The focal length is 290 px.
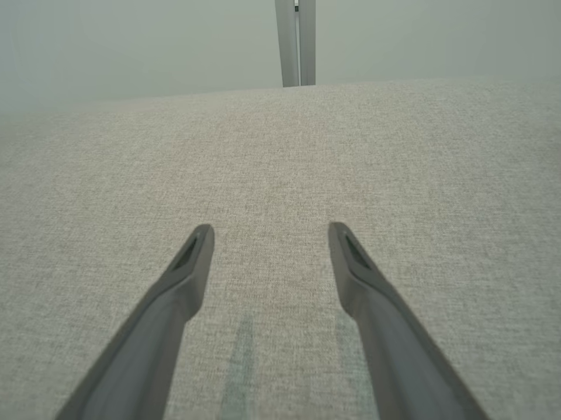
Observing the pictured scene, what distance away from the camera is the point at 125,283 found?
0.527 feet

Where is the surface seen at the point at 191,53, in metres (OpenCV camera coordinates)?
(-0.193, -0.343, 0.608)

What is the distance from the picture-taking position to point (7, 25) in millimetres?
588

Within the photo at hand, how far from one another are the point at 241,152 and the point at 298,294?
5.37 inches

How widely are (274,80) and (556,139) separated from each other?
527 mm

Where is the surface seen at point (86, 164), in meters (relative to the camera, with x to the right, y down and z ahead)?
(-0.179, -0.042, 0.251)

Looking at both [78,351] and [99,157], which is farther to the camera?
[99,157]

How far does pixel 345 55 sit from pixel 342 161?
0.478 meters

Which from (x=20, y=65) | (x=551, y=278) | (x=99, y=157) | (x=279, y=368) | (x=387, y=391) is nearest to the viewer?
(x=387, y=391)

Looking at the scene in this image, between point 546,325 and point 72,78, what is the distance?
0.922 meters

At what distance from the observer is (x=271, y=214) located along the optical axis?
0.619ft

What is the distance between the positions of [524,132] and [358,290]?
251mm

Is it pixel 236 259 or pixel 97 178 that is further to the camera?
pixel 97 178

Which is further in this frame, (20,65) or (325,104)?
(20,65)

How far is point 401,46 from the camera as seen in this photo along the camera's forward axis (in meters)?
0.574

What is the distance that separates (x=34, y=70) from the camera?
0.663m

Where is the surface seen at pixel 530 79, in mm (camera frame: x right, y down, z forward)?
(275, -145, 323)

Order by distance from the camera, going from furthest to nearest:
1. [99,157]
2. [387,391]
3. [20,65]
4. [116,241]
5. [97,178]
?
[20,65] > [99,157] > [97,178] > [116,241] > [387,391]

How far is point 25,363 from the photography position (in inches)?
5.29

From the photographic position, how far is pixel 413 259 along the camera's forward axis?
161mm

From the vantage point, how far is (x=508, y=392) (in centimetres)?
11.9

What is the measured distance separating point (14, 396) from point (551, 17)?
2.769ft

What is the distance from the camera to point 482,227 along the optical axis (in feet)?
0.568
